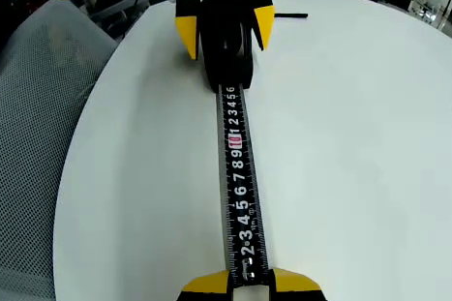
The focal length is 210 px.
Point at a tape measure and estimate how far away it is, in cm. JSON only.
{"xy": [248, 267], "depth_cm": 11.3}
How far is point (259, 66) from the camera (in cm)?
20.1
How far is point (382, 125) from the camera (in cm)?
16.9
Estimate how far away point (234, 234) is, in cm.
12.2
